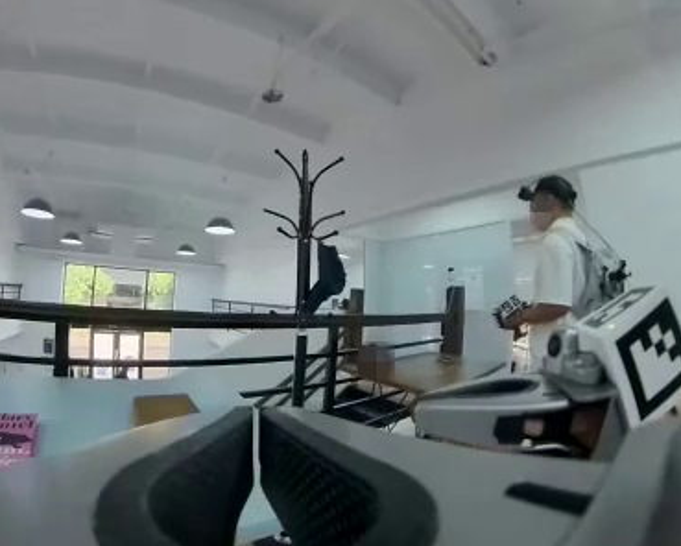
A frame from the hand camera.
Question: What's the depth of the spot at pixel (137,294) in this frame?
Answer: ~558.7 centimetres

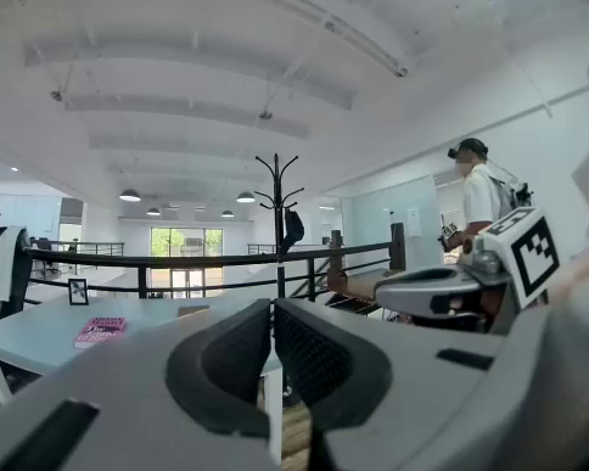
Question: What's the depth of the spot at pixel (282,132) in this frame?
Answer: ~379.2 centimetres

